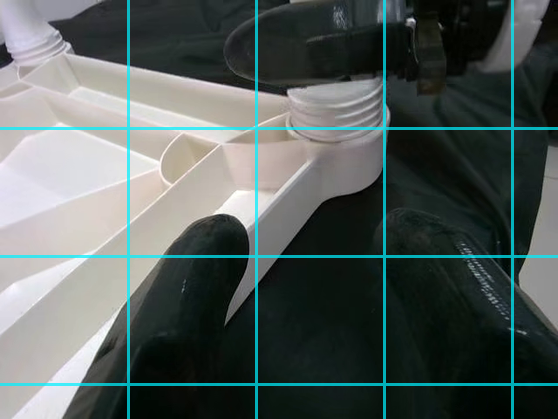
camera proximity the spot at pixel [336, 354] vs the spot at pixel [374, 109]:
The spot at pixel [336, 354]
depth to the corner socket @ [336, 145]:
178 mm
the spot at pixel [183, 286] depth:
65 mm
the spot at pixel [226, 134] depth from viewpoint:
252 mm
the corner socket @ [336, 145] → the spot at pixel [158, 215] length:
92 mm
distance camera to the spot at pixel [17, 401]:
132 mm
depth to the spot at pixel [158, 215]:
162 mm
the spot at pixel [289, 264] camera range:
176 mm
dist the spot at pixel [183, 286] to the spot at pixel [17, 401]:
120 mm
